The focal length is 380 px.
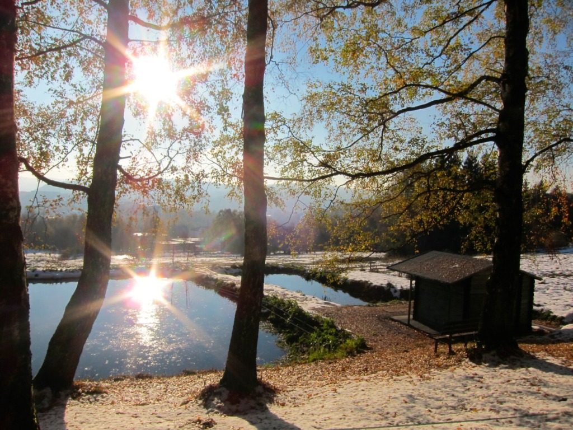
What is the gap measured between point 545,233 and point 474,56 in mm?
5745

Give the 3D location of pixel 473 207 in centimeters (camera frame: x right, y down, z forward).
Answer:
(466, -19, 946)

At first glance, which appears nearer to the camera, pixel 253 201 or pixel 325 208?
pixel 253 201

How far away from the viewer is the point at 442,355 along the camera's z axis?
8633 mm

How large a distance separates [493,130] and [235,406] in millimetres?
7272

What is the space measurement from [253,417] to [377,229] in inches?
204

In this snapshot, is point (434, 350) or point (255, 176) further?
point (434, 350)

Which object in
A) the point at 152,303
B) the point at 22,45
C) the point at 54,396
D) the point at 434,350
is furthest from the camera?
the point at 152,303

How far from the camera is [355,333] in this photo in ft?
46.4

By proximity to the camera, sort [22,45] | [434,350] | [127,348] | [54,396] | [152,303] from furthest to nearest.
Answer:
[152,303] → [127,348] → [434,350] → [22,45] → [54,396]

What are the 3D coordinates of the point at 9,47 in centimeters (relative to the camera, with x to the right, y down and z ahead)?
(-274, -165, 374)

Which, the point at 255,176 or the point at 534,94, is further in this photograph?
the point at 534,94

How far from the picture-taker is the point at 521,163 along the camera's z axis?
25.2 ft

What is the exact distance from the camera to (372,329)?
1491 cm

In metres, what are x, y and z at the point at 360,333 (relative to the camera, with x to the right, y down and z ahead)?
(2.77, 4.44, 14.15)

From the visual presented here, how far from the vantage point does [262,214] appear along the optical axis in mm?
6727

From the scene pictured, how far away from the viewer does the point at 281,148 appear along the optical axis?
895cm

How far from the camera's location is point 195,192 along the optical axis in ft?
30.8

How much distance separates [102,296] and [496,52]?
1139cm

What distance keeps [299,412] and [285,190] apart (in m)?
4.73

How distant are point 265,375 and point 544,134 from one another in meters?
9.59

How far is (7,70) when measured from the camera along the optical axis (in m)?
3.67

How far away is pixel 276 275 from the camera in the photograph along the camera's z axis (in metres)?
40.5
